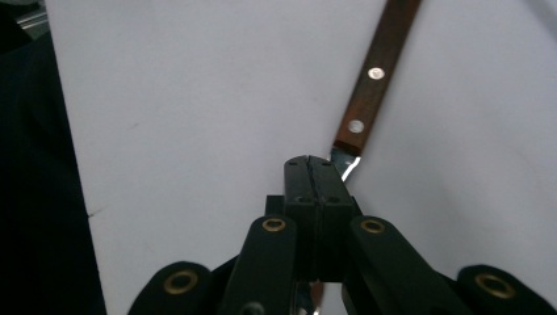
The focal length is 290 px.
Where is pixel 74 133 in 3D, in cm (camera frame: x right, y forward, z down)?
(-10.0, 13.9, -1.2)

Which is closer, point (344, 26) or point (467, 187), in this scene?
point (467, 187)

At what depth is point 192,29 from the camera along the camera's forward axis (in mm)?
150

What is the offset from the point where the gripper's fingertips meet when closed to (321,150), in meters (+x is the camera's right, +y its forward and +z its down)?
(0.010, 0.015, -0.010)

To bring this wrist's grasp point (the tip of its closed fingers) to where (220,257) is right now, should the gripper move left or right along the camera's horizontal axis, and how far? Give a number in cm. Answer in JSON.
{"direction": "left", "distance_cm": 3.3}

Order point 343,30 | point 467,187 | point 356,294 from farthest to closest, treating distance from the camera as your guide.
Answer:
point 343,30 → point 467,187 → point 356,294

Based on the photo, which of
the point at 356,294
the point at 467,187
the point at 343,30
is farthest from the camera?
the point at 343,30

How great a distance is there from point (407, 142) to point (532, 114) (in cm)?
5.6

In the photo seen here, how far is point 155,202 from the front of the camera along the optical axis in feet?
0.416

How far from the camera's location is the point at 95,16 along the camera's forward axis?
0.156 m

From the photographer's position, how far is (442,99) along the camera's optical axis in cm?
13.0

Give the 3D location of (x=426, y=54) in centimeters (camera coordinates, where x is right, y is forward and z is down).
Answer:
(7.1, 13.7, -5.0)

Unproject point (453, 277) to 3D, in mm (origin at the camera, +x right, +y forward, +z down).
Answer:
(69, 111, 47)

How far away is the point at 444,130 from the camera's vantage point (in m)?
0.126

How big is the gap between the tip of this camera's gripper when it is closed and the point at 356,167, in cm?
2.8

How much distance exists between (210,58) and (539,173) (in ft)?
0.514

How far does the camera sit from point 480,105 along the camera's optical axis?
12.8 cm

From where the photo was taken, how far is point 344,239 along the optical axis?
0.074m

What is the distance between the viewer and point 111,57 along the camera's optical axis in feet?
0.489

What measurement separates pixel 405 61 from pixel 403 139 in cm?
4.0

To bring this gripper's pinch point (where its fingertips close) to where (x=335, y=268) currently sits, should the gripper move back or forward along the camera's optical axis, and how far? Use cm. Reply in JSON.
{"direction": "back", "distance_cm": 3.7}

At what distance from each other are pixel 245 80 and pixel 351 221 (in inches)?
3.68

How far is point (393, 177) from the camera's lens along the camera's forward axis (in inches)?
4.83

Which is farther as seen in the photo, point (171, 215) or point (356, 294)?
point (171, 215)

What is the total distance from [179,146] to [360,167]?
8.3cm

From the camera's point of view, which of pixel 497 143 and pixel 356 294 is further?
pixel 497 143
